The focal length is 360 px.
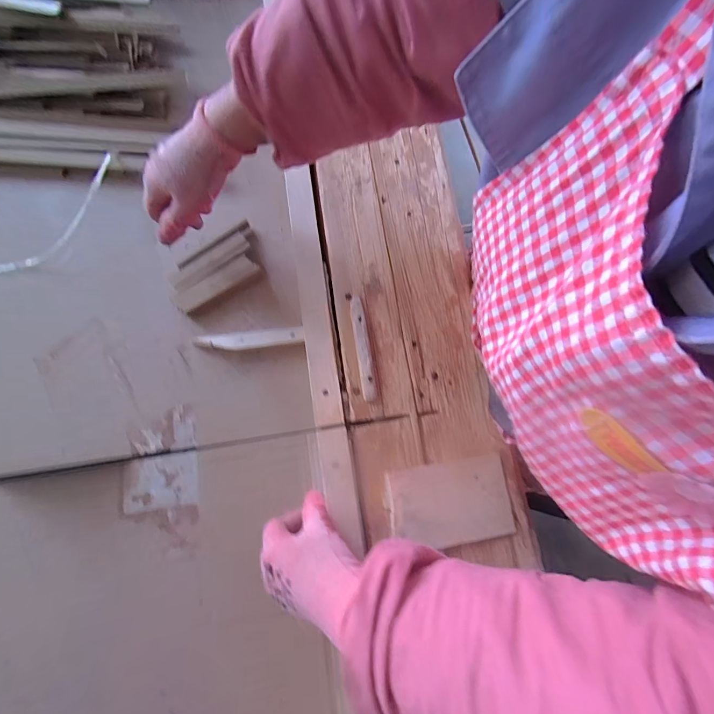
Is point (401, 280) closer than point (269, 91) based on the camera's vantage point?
No

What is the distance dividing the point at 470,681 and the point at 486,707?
0.040 feet

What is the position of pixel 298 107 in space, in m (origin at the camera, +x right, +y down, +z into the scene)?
(-0.048, -0.205, 0.294)

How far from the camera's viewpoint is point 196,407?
1.415 ft

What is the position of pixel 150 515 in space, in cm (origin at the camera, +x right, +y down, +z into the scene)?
(-22.7, 17.5, 40.9)

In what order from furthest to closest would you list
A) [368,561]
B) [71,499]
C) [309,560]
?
1. [71,499]
2. [309,560]
3. [368,561]

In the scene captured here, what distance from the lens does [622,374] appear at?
14.2cm

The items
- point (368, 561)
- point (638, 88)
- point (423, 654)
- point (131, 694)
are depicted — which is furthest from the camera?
point (131, 694)

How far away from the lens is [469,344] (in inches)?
16.74

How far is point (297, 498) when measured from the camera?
16.46 inches

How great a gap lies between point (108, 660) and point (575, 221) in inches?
21.90

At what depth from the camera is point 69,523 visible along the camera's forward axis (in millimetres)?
410

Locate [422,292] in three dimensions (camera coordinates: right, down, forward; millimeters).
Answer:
(81, -79, 436)

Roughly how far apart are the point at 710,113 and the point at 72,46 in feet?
2.210

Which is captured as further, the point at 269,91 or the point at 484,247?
the point at 269,91

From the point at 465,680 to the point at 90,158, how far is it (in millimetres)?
668

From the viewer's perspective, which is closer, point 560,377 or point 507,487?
point 560,377

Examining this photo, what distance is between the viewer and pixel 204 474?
0.419m

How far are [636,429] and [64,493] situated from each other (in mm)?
532

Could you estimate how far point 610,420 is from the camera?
16.3cm

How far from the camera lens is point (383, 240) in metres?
0.447

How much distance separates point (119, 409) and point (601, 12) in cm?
52.5

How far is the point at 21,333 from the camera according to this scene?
0.446 meters
